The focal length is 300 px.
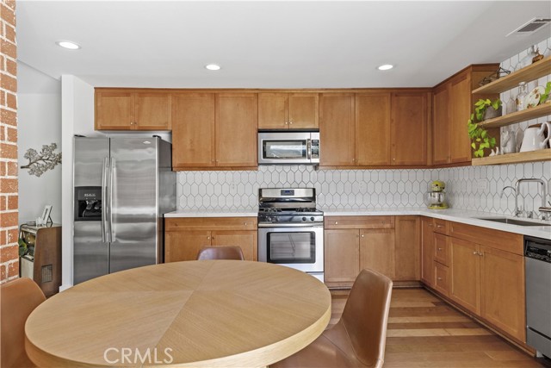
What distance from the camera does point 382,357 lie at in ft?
3.87

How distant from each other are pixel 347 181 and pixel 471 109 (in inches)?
64.5

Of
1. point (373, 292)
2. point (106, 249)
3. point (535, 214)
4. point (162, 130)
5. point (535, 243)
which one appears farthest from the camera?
point (162, 130)

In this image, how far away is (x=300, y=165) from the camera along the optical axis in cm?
396

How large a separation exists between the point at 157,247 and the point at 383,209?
108 inches

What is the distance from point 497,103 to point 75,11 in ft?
11.4

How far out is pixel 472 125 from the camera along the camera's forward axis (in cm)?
284

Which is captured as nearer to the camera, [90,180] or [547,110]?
[547,110]

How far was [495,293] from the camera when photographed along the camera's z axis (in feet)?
7.70

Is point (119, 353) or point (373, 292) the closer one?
point (119, 353)

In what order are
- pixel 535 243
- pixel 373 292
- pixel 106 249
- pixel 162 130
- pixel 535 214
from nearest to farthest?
pixel 373 292 < pixel 535 243 < pixel 535 214 < pixel 106 249 < pixel 162 130

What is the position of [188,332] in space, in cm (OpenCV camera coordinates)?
(-26, 45, 92)

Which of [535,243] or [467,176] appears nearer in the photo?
[535,243]

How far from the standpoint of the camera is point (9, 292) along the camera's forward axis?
1.27 metres

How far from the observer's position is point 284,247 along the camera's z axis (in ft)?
11.5

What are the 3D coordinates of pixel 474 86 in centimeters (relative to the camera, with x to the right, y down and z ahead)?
(202, -99, 305)

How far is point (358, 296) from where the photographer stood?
1452mm

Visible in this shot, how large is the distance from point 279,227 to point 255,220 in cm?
29

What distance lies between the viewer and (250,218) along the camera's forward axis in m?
3.49

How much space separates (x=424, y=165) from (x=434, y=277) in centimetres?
137

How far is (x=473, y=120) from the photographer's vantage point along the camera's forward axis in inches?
115

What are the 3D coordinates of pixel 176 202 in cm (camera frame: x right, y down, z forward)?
(-133, 24, 406)

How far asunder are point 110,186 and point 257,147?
1695 millimetres
